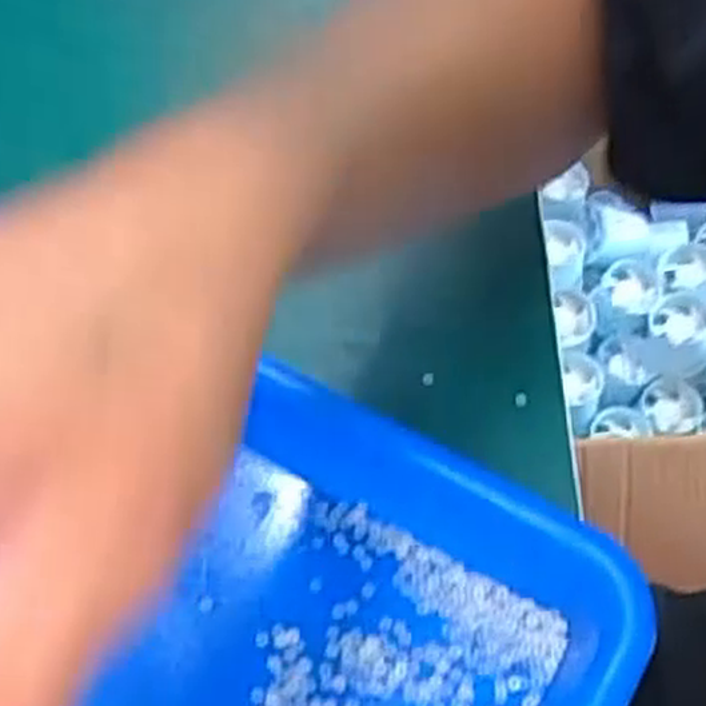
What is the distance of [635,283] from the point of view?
0.877 meters

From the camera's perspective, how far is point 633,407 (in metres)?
0.872

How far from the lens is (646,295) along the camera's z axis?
0.880 meters

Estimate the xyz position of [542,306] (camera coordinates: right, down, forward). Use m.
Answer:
(0.069, -0.017, 0.384)

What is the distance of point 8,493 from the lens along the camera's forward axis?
0.158m

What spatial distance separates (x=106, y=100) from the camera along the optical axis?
49.8 cm

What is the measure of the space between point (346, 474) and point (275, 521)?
2.7cm

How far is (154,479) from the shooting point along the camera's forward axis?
0.557 feet

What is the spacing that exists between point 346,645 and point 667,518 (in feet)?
1.309

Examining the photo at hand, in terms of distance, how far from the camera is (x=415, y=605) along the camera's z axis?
0.322m

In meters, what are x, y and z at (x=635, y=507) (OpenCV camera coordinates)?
(0.179, 0.098, 0.662)

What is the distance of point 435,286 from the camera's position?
14.78 inches

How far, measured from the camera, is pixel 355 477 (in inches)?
13.26

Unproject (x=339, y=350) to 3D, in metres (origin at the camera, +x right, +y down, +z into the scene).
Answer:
(-0.004, -0.001, 0.382)
